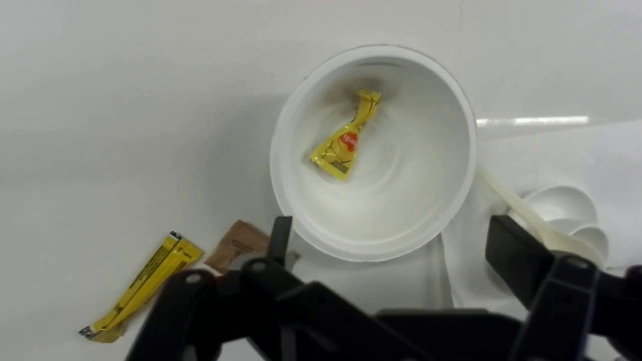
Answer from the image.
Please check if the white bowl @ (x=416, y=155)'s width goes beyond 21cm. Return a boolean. false
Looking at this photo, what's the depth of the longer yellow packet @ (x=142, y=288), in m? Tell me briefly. Seen from the camera, the longer yellow packet @ (x=142, y=288) lies at a depth of 0.292m.
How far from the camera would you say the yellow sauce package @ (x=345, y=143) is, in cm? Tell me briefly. Measured from the camera, the yellow sauce package @ (x=345, y=143) is 29.7cm away.
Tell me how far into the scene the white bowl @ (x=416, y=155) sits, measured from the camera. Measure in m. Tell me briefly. In this image, the depth of the white bowl @ (x=416, y=155) is roughly 0.313m.
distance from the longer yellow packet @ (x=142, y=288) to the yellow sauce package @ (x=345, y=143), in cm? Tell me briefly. The longer yellow packet @ (x=142, y=288) and the yellow sauce package @ (x=345, y=143) sit about 19.9cm from each other.
